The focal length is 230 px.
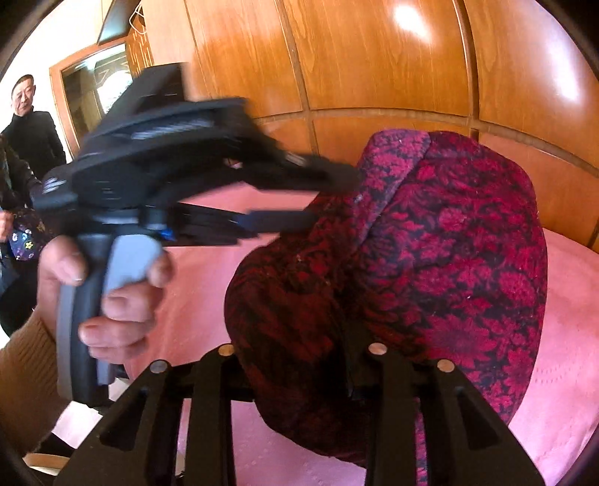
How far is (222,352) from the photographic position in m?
0.075

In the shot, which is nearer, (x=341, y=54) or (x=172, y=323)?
(x=172, y=323)

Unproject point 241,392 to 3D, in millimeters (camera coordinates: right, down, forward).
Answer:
(-19, 48, 65)

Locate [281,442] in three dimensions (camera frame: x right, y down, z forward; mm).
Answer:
(-12, 127, 112)

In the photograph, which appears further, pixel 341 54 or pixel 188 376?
pixel 341 54

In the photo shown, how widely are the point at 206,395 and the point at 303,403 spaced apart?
33 mm

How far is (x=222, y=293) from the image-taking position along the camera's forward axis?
0.242 meters

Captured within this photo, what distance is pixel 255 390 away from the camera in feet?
0.207

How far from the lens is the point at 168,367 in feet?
0.209

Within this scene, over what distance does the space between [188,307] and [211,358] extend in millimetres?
194

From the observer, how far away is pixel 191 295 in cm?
25.1

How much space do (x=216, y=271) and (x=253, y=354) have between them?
8.80 inches

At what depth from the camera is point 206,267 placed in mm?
287

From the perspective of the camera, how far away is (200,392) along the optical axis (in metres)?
0.055

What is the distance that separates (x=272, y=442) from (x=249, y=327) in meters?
0.107

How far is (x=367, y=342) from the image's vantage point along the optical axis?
0.082 meters

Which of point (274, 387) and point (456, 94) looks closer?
point (274, 387)
